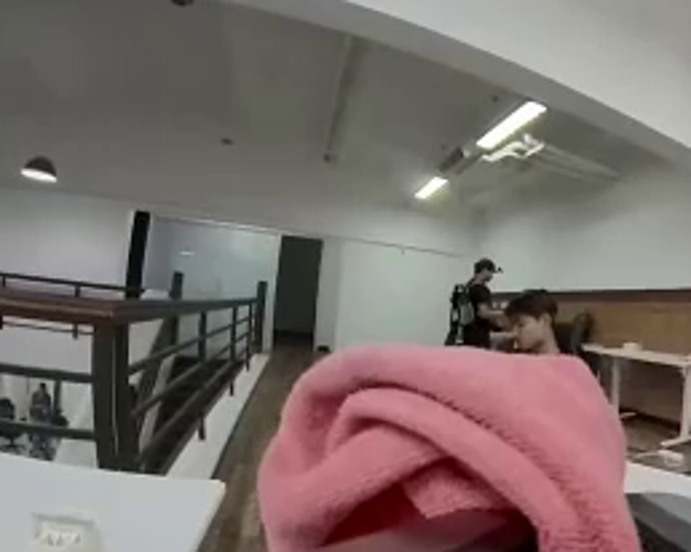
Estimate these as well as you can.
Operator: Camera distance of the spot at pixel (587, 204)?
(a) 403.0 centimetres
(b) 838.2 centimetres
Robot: (a)
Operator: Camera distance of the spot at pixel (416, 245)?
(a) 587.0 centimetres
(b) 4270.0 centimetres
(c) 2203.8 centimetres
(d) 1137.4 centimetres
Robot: (a)
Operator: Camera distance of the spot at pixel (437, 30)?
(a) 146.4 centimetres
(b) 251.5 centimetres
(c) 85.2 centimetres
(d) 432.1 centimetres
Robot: (a)
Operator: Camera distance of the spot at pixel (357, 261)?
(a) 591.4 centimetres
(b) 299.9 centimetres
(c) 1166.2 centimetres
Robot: (a)
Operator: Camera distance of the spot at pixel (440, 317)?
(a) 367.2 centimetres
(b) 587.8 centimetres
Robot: (b)
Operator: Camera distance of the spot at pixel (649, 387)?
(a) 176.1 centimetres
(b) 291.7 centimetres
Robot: (b)
